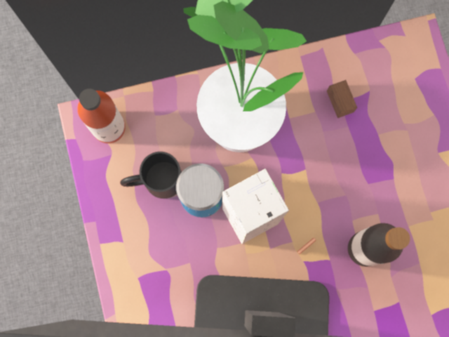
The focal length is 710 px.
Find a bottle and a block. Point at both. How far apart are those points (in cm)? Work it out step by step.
Bottle: at (377, 244), depth: about 101.9 cm
Block: at (342, 99), depth: about 119.9 cm
Difference in the image plane: about 22.8 cm
Depth difference = 119.9 - 101.9 = 18.0 cm
Total distance = sqrt(difference in the image plane^2 + depth difference^2) = sqrt(22.8^2 + 18.0^2) = 29.0 cm
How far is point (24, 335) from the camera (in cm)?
69.5
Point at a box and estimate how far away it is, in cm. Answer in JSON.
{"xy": [253, 206], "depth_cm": 99.5}
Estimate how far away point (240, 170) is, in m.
1.213
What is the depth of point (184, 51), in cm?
146.6
